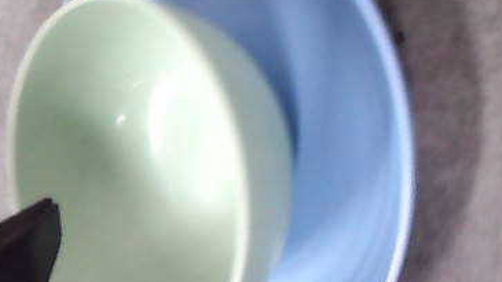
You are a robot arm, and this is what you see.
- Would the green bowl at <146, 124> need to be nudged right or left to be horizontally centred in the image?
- Right.
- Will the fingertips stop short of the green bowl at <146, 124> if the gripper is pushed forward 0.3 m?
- No.
